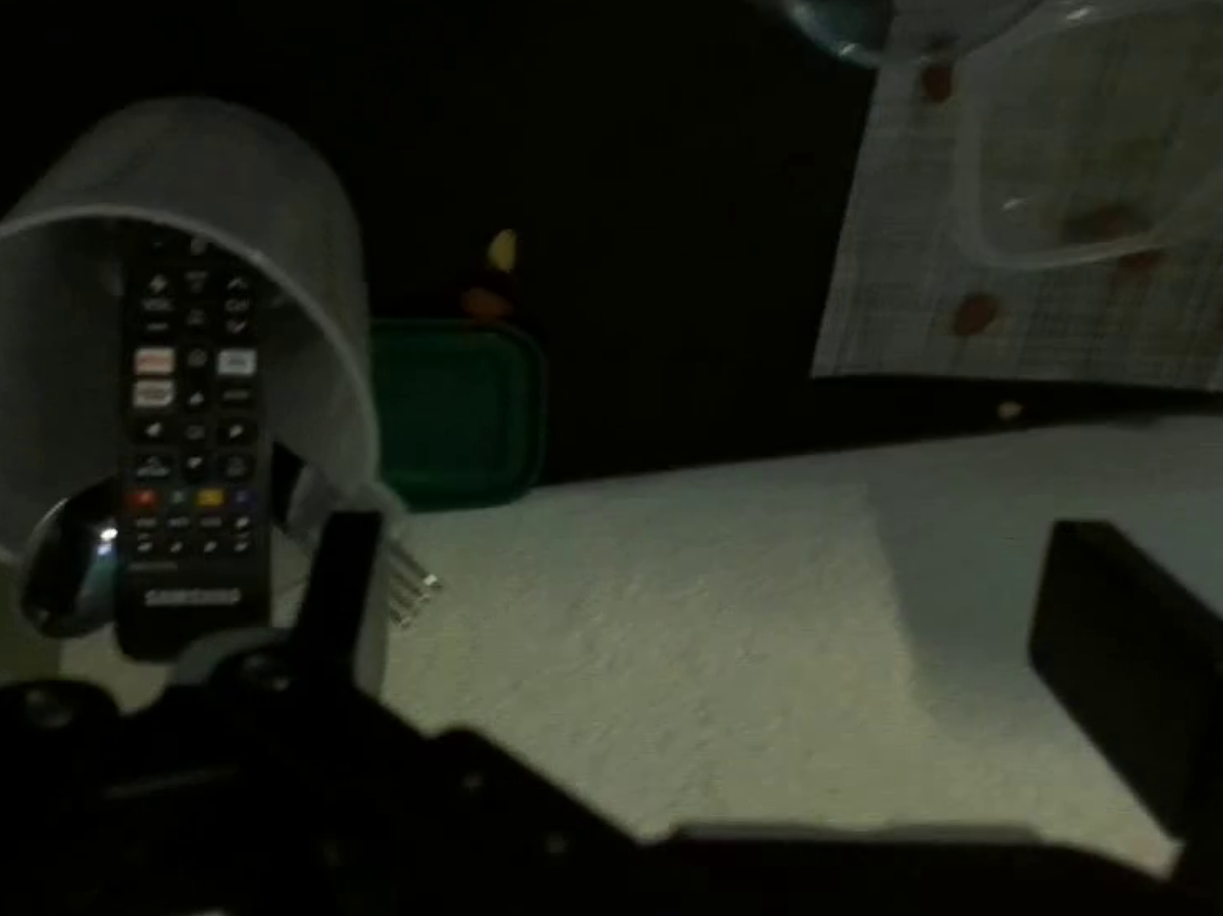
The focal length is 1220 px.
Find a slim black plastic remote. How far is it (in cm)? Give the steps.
Position in the image: (193, 588)
Endpoints: (125, 442), (267, 444)
Span in the image = √((267 - 125)² + (444 - 442)²) = 142 px
Actual span ≈ 4.0 cm
Depth = focal length · actual span / span in the image = 1220 · 4.0 / 142 = 34.4 cm
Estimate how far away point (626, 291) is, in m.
0.440
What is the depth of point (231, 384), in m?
0.355
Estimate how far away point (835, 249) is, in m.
0.432
